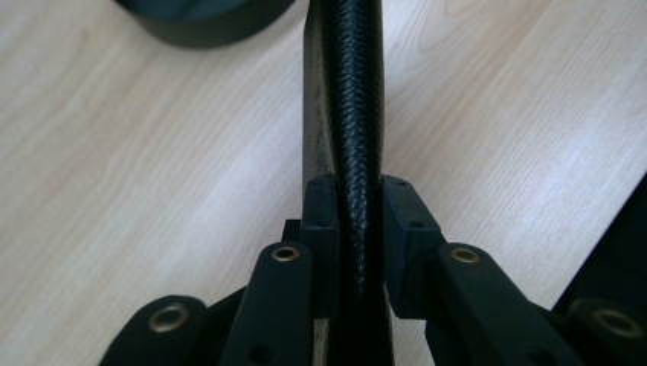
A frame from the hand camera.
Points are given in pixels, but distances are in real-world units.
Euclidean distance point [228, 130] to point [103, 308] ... 13.8 cm.
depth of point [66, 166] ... 23.2 cm.
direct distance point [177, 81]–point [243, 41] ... 5.4 cm.
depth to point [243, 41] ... 23.1 cm.
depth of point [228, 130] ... 21.9 cm.
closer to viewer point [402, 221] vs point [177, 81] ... Point [402, 221].
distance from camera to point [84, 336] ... 20.5 cm.
